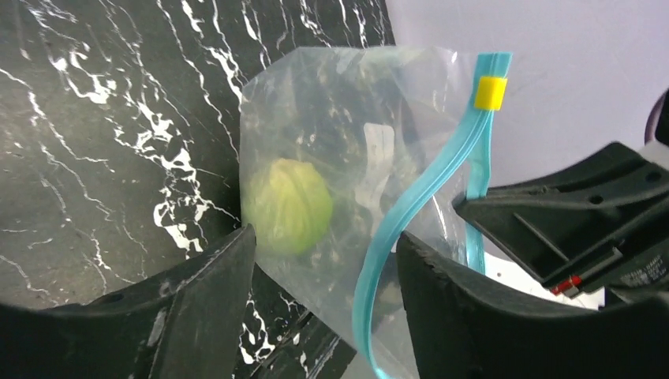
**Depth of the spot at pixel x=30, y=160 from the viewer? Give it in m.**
0.233m.

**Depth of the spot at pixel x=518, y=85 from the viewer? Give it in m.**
0.602m.

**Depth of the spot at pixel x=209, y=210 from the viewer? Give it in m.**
0.339m.

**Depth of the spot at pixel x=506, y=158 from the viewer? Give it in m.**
0.671m.

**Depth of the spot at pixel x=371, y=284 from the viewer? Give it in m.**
0.158m.

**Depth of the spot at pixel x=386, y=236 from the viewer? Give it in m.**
0.147m.

